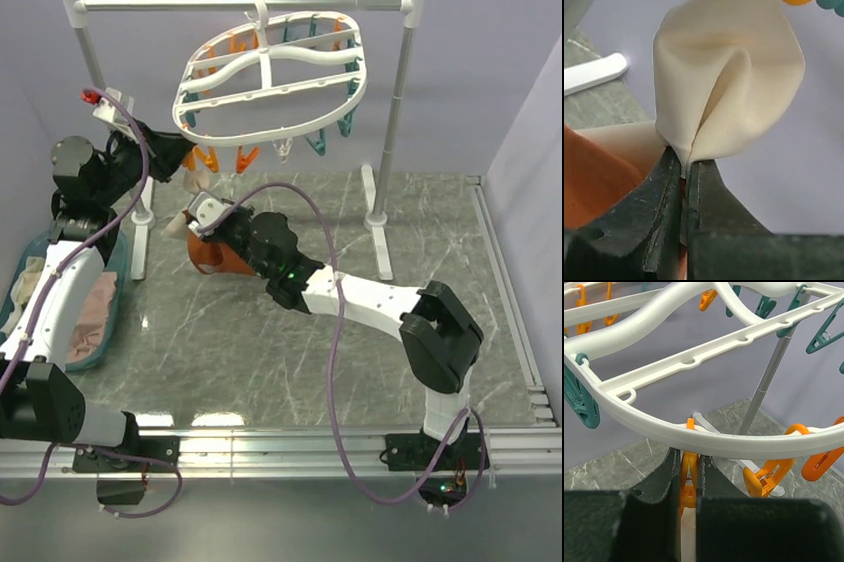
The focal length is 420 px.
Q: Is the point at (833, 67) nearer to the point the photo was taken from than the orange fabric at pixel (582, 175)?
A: No.
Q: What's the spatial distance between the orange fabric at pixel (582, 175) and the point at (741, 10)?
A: 9.4 cm.
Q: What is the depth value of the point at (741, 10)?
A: 12.8 cm.
